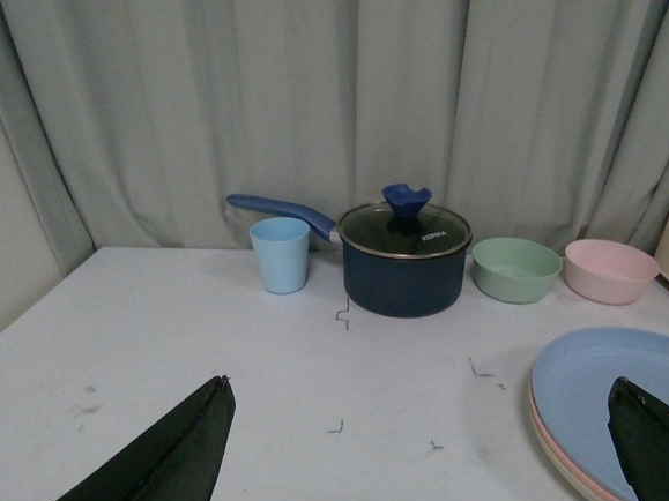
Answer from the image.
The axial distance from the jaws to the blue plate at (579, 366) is 0.288 metres.
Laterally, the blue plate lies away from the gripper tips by 0.208 metres right.
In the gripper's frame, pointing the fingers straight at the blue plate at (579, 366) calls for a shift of 0.208 metres right and 0.240 metres down.
